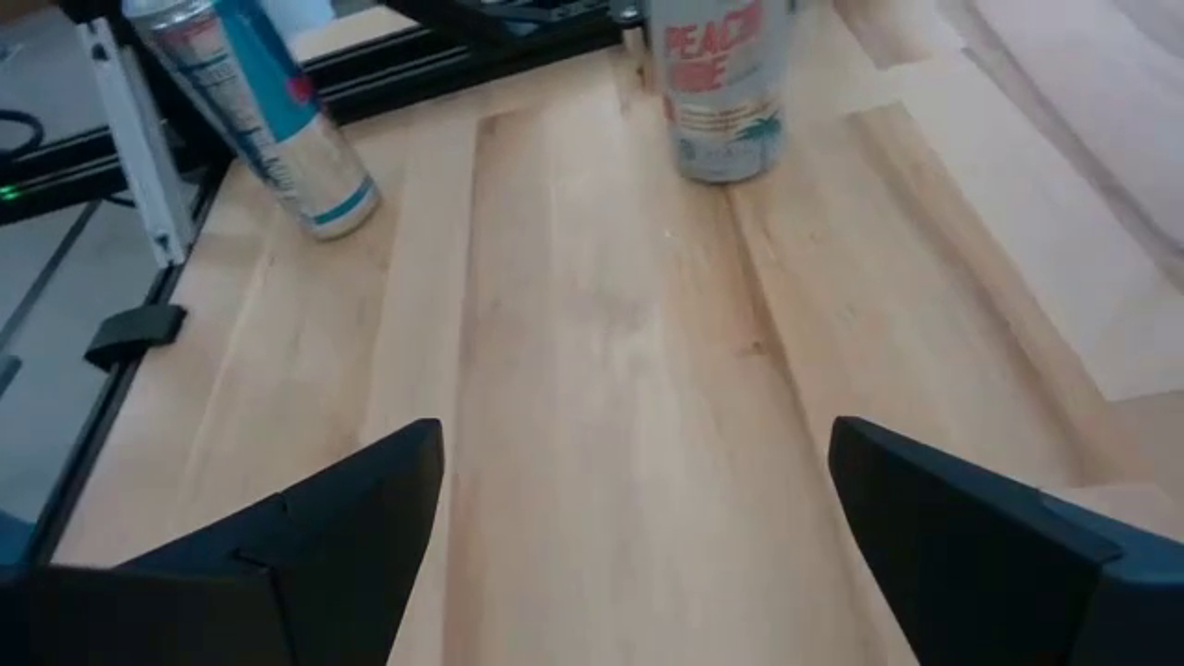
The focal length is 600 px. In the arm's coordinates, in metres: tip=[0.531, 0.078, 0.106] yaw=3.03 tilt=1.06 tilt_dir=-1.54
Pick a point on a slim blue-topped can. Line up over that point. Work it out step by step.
Slim blue-topped can: pixel (215, 43)
Where the gripper would land: (707, 601)
Gap right in the picture ~ -0.176 m
Gap up in the picture ~ 0.213 m
Picture right, in the arm's axes = (cos(yaw), sin(yaw)) = (cos(3.03), sin(3.03)) = (-0.994, 0.111)
Picture up, in the arm's axes = (-sin(yaw), cos(yaw)) = (-0.111, -0.994)
Move = gap right * picture right + gap up * picture up = -0.176 * (-0.994, 0.111) + 0.213 * (-0.111, -0.994) = (0.151, -0.231) m
Target = tip + move = (0.531, 0.078) + (0.151, -0.231) = (0.682, -0.153) m
Length of the move = sqrt(0.151**2 + (-0.231)**2) = 0.276 m
Lined up before the move (within 0.02 m)? 0.276 >= 0.02, so no
